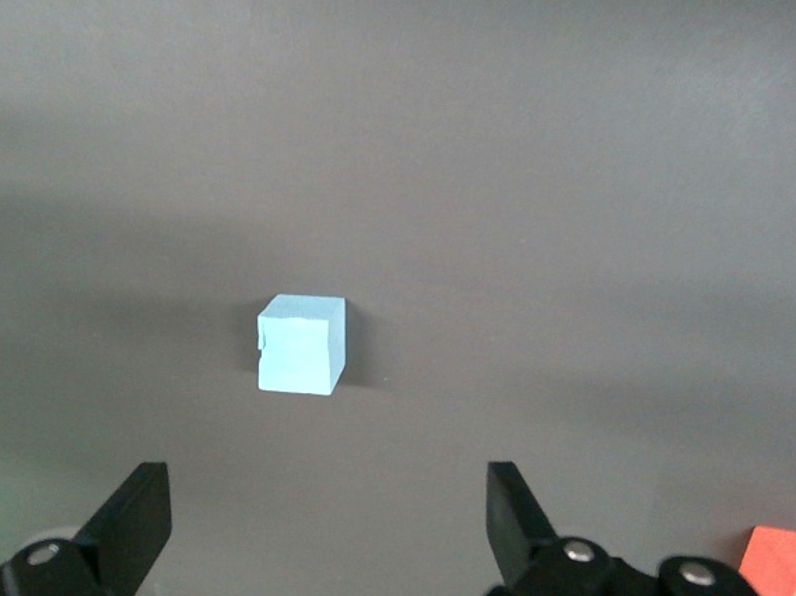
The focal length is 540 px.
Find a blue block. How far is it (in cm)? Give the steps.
Pixel: (300, 344)
Opposite edges: (302, 295), (302, 393)
Span in pixels = 393 − 295 = 98 px
Real span ≈ 8.1 cm
Depth = focal length × real span ÷ span in pixels = 540 × 8.1 ÷ 98 = 44.6 cm
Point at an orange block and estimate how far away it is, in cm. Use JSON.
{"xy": [775, 570], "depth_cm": 43.9}
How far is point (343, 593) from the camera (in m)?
0.55
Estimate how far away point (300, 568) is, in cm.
54.8
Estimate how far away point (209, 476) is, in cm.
52.9
